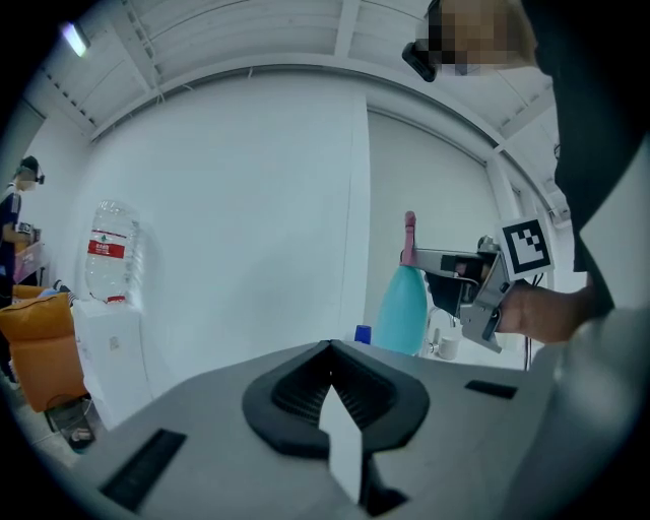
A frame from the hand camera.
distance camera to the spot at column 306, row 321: 53.9 cm
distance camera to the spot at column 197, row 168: 57.7 cm
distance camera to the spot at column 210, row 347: 47.6 cm
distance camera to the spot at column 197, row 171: 57.5 cm
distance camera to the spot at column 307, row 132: 66.8 cm
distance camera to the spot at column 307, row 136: 66.4 cm
